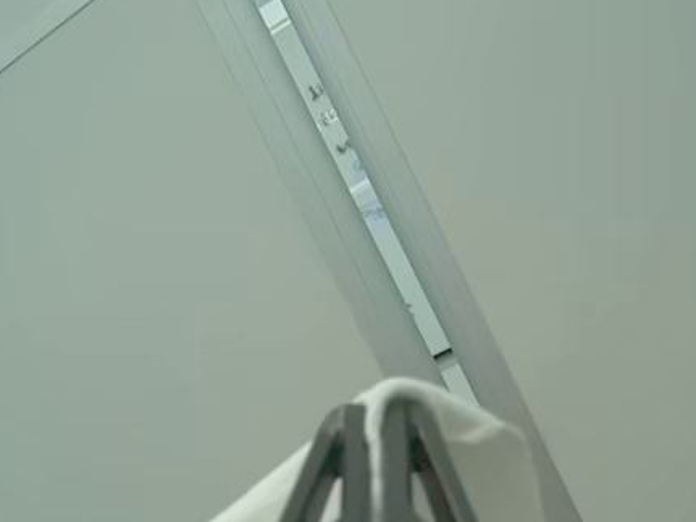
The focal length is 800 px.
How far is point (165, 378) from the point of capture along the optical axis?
614mm

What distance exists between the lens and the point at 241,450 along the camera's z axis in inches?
23.46

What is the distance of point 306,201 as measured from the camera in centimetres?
60.1

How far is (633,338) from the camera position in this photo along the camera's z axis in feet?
1.809

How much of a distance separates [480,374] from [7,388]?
0.388m

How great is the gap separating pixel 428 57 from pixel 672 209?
0.666 feet

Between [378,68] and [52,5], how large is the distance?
0.853 ft

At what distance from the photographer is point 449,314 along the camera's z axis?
579mm

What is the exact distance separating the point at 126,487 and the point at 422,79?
0.387m

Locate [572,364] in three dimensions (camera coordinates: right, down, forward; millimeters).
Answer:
(160, 74, 563)

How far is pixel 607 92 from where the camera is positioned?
1.847 feet

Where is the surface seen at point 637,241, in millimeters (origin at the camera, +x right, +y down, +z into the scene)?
(199, -12, 553)

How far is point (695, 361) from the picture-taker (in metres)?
0.538

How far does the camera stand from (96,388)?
630 millimetres

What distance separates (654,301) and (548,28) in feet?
0.666

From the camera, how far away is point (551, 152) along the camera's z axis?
0.573m

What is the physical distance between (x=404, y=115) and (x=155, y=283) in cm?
22.6

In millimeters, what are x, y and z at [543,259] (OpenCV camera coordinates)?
(139, 0, 572)
